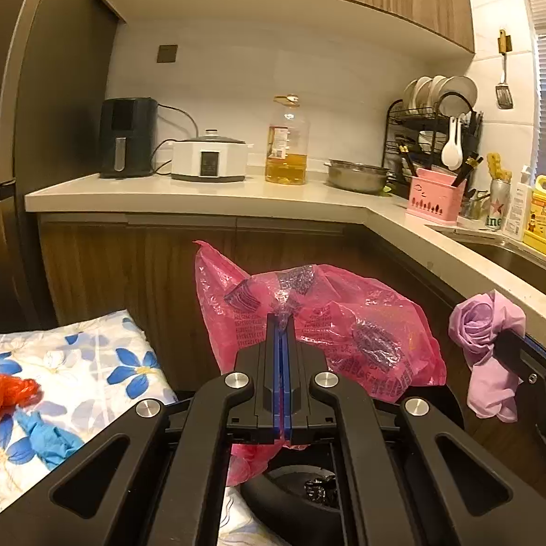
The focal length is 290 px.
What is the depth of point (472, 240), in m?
0.674
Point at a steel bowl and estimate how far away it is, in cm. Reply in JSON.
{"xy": [357, 175], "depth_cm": 104.7}
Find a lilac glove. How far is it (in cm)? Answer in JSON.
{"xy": [487, 336], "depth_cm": 12.7}
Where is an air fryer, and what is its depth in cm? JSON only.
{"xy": [128, 137], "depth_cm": 85.2}
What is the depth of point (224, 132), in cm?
112.3
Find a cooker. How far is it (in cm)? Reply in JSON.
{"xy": [210, 161], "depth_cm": 86.7}
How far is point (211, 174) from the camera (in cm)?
87.9
